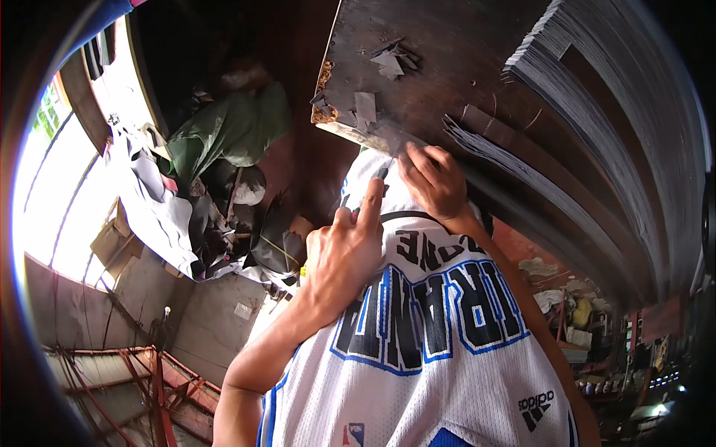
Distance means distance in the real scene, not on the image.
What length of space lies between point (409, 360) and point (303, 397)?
0.095 meters

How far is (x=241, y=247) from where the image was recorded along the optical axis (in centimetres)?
227.0

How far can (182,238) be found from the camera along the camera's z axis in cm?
114.5

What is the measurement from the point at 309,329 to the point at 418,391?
143mm

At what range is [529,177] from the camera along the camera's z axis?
10.80 inches

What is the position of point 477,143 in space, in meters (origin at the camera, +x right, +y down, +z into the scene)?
(0.142, -0.108, 0.268)

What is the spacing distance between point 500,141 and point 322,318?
1.015ft

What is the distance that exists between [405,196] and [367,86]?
7.27 inches

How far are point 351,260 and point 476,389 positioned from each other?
0.160 m

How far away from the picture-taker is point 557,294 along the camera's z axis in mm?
1956

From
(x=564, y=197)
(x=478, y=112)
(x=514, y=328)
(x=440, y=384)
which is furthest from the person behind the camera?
(x=564, y=197)

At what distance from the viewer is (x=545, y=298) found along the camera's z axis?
2.145 metres

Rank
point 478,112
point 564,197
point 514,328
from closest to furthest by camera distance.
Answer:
point 514,328, point 478,112, point 564,197

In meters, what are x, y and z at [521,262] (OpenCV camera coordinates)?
(1.549, 0.396, 1.961)

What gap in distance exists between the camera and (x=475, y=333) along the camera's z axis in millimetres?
159

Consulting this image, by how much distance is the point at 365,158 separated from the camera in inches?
19.43

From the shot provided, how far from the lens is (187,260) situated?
1.232 meters

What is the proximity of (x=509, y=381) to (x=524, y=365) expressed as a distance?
0.023 meters

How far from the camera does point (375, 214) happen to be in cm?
23.5

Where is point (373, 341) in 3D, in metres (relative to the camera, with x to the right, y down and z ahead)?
(0.002, 0.093, 0.164)

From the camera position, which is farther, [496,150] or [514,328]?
[496,150]
